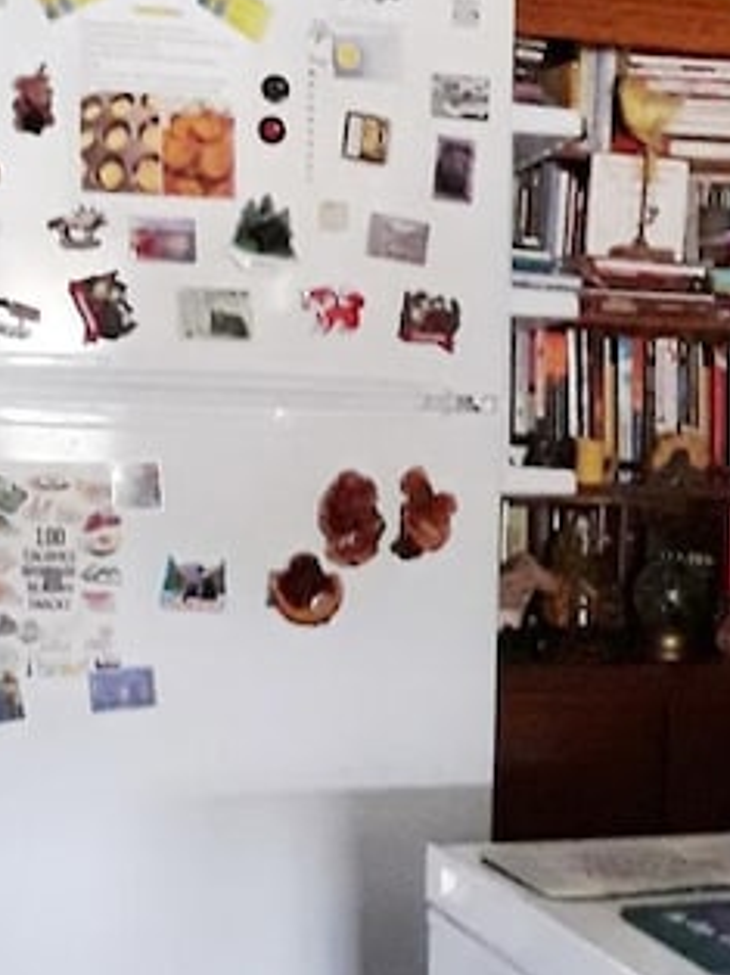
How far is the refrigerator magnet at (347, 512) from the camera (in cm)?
263.3
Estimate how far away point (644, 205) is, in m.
3.344
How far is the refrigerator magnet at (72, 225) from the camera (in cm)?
246.7
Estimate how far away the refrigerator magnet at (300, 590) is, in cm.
262.7
